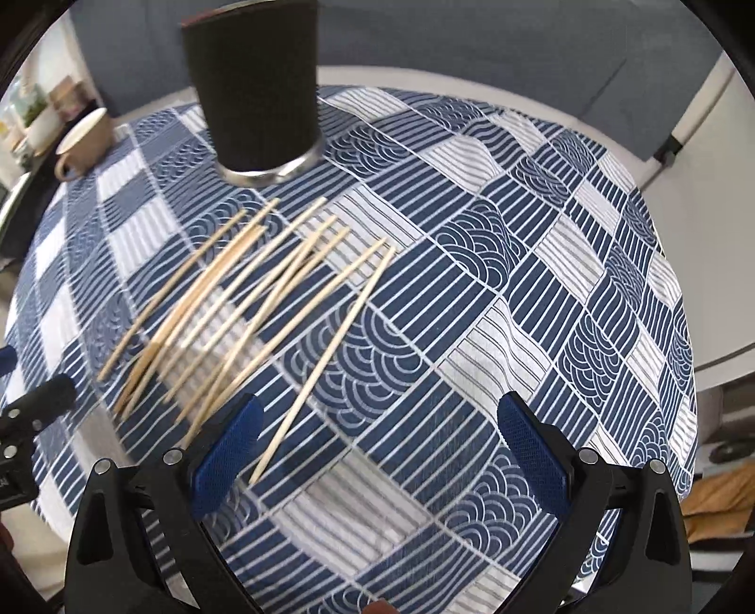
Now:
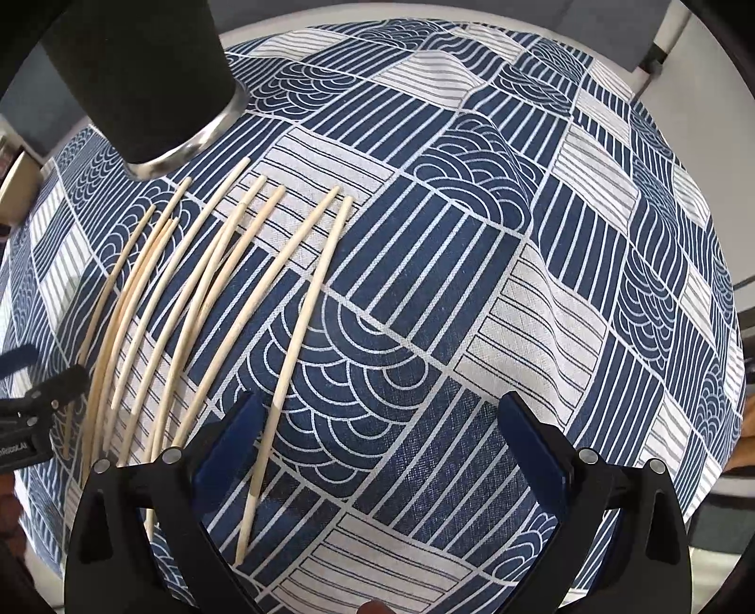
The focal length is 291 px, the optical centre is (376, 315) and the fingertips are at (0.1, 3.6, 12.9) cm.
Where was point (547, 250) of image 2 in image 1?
[515, 304]
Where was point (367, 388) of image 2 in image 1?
[382, 367]
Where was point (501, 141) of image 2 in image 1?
[501, 224]
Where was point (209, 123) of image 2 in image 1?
[296, 158]
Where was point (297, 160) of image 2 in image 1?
[360, 211]
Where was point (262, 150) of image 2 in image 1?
[335, 195]
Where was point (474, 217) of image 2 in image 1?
[469, 275]
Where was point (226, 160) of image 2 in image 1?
[307, 193]
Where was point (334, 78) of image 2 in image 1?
[392, 147]
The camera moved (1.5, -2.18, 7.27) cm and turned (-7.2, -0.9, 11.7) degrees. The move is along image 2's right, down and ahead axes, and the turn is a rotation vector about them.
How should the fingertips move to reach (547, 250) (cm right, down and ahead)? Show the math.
In image 1: (515, 304)
Lens distortion: too large to triangulate
Depth by eye: about 13.6 cm
Right of the camera: about 9.3 cm
Down from the camera: about -3.5 cm
Offset = (right, down, depth) - fingertips = (9.3, -3.5, 13.6) - (0.1, 3.6, 12.9) = (9.2, -7.1, 0.7) cm
Is that point where the fingertips would close? no
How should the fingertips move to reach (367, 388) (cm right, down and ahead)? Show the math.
In image 1: (382, 367)
Lens distortion: small
Without the rotation = (382, 367) rotated by (7.2, 0.9, -11.7) degrees = (393, 327)
Shift in y = 327 - 388 = -61 px
Pixels from centre = 327 - 315 = 12 px
Depth = (focal length * move down - pixels from centre * move ahead) / shift = (291 * (-2.18) - 12 * 7.27) / (-61) = (-634.38 - 87.24) / (-61) = -721.62 / (-61) = 11.8 cm
Right of the camera = (x - centre x) * depth / focal length = (367 - 376) * 11.8 / 291 = -0.4 cm
Down from the camera = (y - centre y) * depth / focal length = (388 - 315) * 11.8 / 291 = 3.0 cm
Offset = (right, down, depth) - fingertips = (-0.4, 3.0, 11.8) - (0.1, 3.6, 12.9) = (-0.5, -0.6, -1.1) cm
Is that point where the fingertips would close? yes
